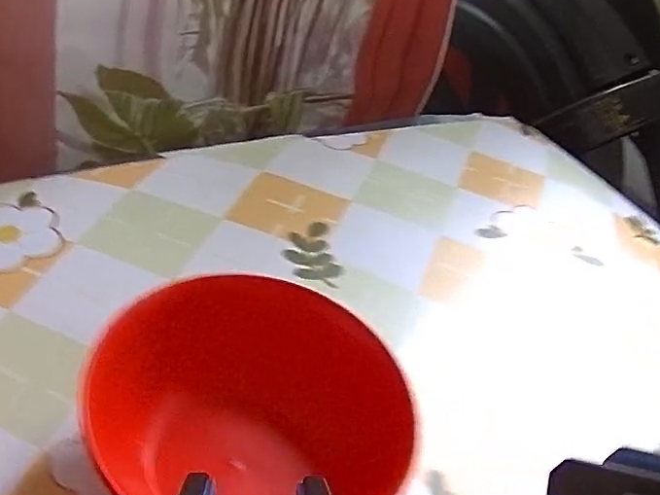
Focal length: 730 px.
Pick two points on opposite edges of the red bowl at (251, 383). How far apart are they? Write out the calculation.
Actual size ≈ 11.8 cm
Edges: (99, 339), (399, 488)
Size in pixels = √((399 - 99)² + (488 - 339)²) = 335 px
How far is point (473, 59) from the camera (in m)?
0.76
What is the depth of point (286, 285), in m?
0.29
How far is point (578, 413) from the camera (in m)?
0.34
